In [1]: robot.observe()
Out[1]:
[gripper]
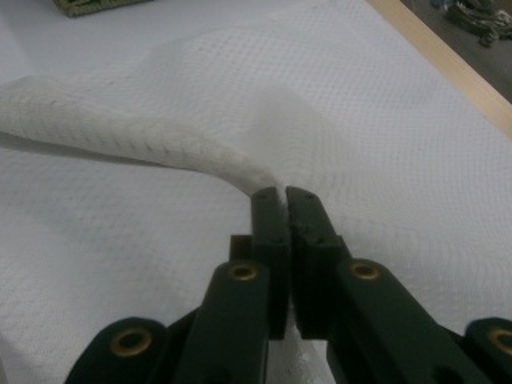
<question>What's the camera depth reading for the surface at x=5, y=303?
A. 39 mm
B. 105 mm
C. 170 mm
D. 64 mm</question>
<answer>C.</answer>
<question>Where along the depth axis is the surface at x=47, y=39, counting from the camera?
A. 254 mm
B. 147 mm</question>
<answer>A.</answer>
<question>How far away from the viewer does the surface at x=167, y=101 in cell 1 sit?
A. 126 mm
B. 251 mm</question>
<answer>B.</answer>
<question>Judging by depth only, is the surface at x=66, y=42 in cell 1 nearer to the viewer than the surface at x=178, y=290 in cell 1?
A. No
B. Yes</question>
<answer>A.</answer>
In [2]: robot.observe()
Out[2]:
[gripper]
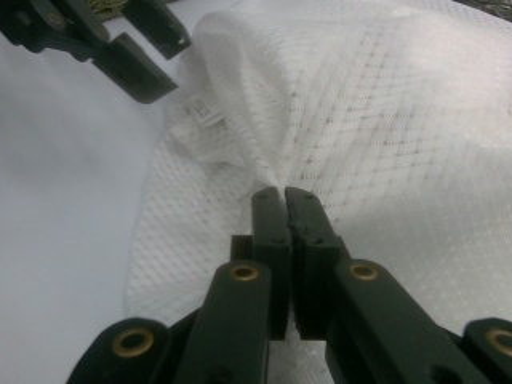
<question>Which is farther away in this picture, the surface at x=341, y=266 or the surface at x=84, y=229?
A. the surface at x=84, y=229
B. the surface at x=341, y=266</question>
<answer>A.</answer>
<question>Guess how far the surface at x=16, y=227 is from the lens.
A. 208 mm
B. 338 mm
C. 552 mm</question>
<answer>A.</answer>
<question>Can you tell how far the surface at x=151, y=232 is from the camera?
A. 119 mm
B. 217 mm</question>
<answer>B.</answer>
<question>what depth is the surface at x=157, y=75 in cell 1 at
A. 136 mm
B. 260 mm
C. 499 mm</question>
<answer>B.</answer>
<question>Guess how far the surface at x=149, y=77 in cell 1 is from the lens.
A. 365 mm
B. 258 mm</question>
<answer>B.</answer>
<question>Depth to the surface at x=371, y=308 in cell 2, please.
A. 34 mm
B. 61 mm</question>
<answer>B.</answer>
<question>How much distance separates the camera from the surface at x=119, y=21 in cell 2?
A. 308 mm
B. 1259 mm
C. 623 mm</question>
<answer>A.</answer>
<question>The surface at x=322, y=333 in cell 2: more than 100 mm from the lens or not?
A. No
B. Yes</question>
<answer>A.</answer>
